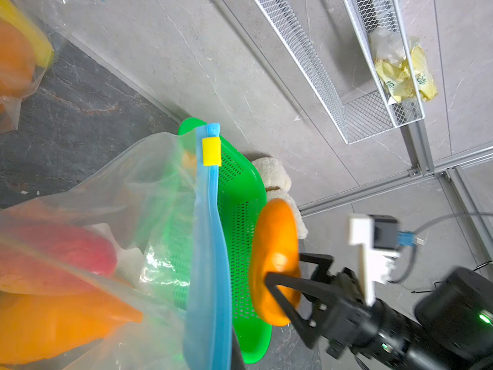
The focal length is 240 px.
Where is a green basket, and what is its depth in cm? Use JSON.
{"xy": [240, 184], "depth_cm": 58.7}
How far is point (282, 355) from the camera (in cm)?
59.6
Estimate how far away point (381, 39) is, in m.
0.365
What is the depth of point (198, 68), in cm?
48.9
